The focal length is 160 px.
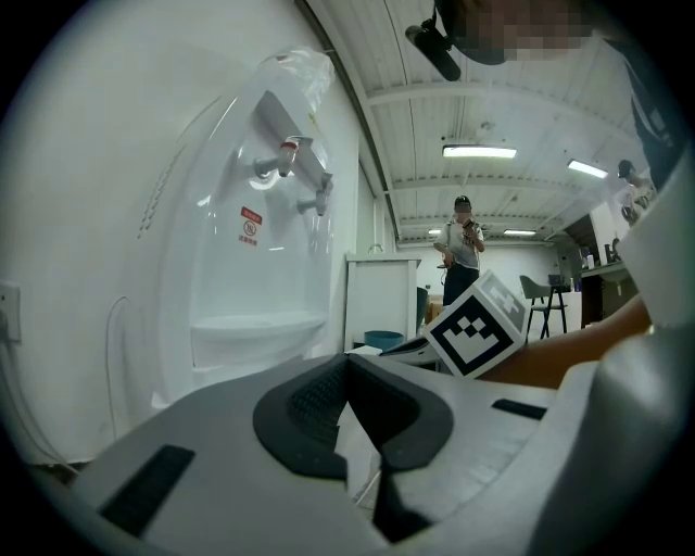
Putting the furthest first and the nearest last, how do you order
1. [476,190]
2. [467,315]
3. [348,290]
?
[476,190], [348,290], [467,315]

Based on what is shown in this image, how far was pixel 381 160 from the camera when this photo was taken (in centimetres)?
236.7

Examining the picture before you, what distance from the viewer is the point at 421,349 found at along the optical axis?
18.3 centimetres

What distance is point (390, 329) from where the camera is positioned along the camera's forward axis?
41.13 inches

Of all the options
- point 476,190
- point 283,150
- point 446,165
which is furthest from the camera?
point 476,190

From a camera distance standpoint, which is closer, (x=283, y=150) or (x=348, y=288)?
(x=283, y=150)

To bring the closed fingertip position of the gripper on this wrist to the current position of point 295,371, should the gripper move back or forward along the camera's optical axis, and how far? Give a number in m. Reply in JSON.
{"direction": "back", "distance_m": 0.035}

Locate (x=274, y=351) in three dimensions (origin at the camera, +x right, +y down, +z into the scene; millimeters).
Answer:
(-81, 84, 164)

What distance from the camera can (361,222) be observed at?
2.221 m

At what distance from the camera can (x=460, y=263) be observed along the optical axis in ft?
5.091

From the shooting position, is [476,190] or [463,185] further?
[476,190]

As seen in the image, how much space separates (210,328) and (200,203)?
9.9 cm

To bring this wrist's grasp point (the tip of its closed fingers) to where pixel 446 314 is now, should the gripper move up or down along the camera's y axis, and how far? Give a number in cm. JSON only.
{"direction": "up", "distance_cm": 1.9}

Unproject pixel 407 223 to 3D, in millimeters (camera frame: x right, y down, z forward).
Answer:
(1788, -1551, 4549)

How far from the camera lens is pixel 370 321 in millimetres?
1091

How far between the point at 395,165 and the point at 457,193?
5.765ft

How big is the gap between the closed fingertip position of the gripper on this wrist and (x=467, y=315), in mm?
95

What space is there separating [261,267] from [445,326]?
224 millimetres

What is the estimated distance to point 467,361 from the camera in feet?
0.371

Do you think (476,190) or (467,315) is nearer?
(467,315)

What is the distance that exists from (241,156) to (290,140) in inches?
2.65

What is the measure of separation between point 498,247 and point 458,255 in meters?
4.700

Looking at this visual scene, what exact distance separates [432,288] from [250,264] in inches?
212.49

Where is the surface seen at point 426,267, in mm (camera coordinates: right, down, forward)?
(2476, -249, 4835)

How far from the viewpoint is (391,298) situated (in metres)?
1.067

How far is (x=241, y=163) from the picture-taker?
0.521 feet

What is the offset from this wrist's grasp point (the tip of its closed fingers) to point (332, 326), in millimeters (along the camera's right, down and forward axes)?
(-96, 262, 880)
